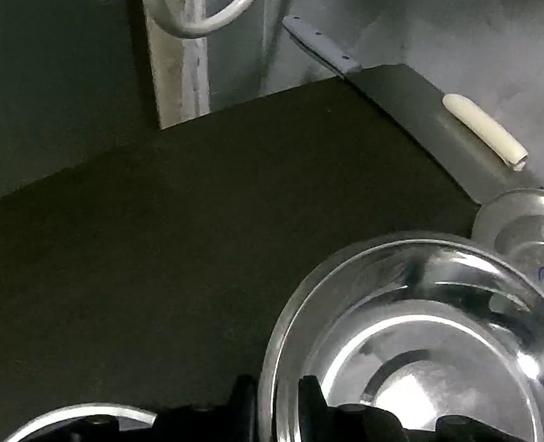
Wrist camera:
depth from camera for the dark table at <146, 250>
29.1 cm

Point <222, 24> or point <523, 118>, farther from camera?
point <222, 24>

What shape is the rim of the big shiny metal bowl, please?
Round.

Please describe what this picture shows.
A dark surface holds shiny metal dishware and a wide flat blade with a pale handle-like piece, with grey surfaces behind and dark gripper parts along the bottom edge.

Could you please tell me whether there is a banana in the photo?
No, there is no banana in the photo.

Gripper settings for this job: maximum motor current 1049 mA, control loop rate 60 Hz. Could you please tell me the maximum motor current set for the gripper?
The maximum motor current is set to 1049 mA.

